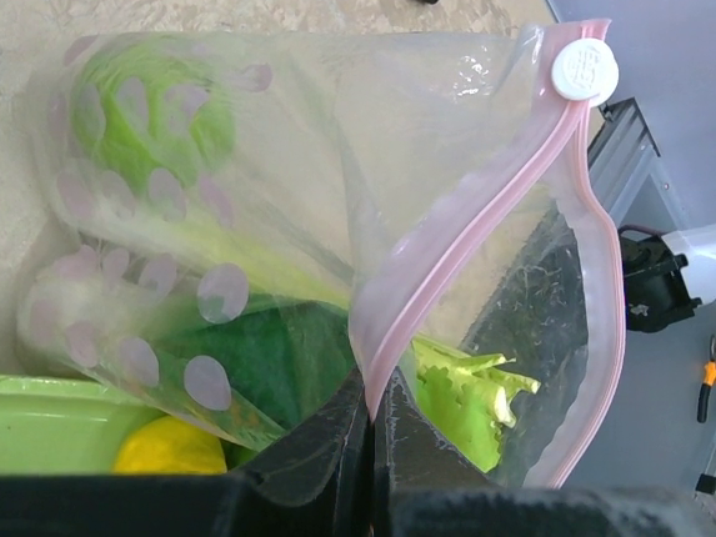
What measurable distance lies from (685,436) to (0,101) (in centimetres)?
89.9

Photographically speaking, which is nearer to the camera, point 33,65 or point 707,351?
point 33,65

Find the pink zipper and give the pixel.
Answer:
(467, 239)

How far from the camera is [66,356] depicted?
31.4 cm

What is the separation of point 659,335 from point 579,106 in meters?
0.706

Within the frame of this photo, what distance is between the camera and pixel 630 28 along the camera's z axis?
64.5 cm

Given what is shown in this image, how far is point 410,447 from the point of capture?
0.088m

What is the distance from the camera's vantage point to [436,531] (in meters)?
0.032

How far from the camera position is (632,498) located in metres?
0.033

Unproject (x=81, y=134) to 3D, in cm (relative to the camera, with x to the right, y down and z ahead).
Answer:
(-15.5, -7.6, 32.0)

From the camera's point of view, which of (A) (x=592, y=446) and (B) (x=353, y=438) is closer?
(B) (x=353, y=438)

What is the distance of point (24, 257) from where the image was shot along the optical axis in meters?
0.347

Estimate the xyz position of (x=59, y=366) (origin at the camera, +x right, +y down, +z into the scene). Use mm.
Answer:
(-170, 57, 322)

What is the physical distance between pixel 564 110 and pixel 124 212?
0.249 metres

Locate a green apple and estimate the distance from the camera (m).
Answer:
(150, 114), 0.283 m

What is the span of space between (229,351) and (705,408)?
0.839 metres

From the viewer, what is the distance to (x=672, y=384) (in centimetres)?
75.0

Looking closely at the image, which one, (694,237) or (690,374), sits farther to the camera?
(690,374)

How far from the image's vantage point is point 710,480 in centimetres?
79.1
